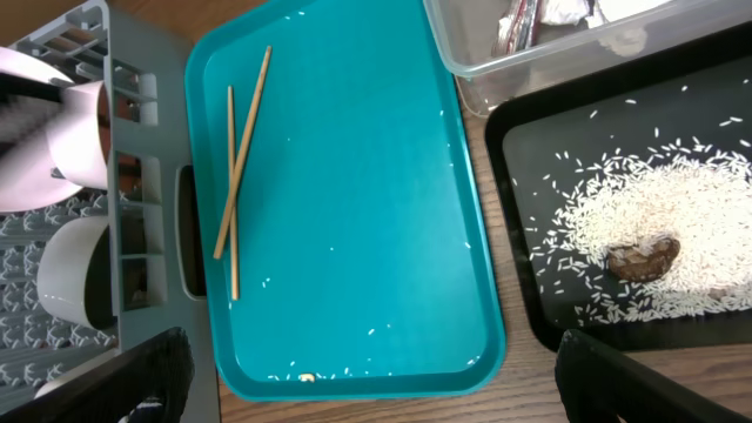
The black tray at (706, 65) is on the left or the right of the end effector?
Right
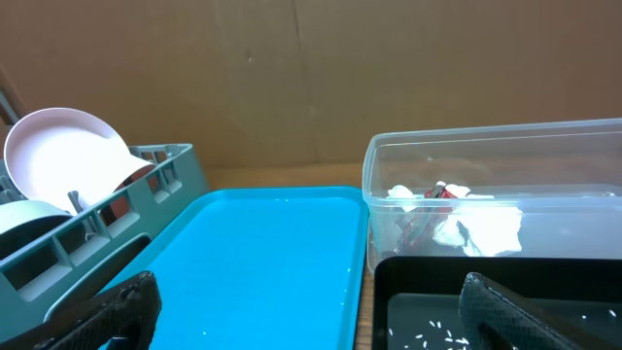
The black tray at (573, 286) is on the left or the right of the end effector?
Right
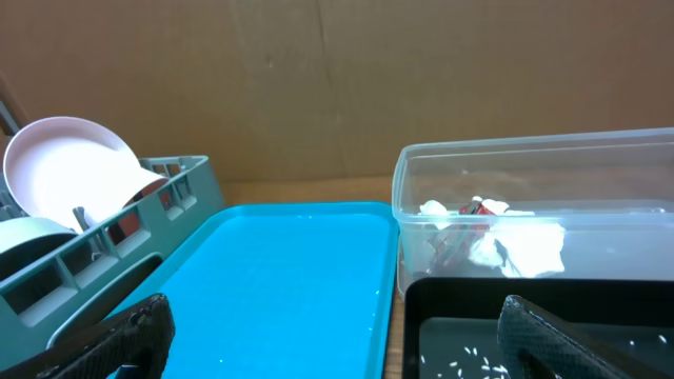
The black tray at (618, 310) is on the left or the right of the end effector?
Right
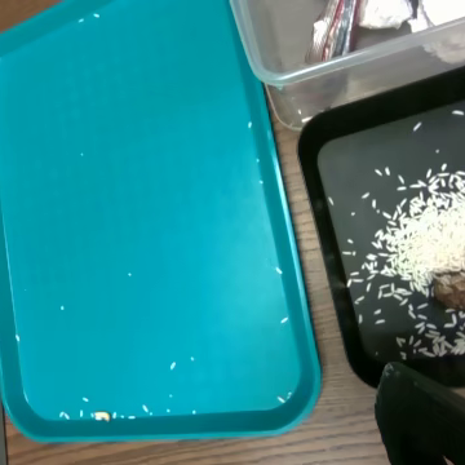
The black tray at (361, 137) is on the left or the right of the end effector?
Right
